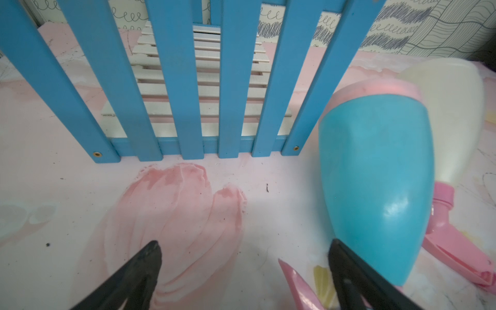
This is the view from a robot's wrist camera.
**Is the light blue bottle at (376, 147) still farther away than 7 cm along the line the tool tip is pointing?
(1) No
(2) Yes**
(1) No

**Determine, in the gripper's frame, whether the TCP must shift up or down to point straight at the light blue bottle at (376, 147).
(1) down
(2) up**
(2) up

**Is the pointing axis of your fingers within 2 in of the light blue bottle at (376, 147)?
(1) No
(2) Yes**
(1) No

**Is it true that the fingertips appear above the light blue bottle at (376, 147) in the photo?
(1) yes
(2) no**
(2) no

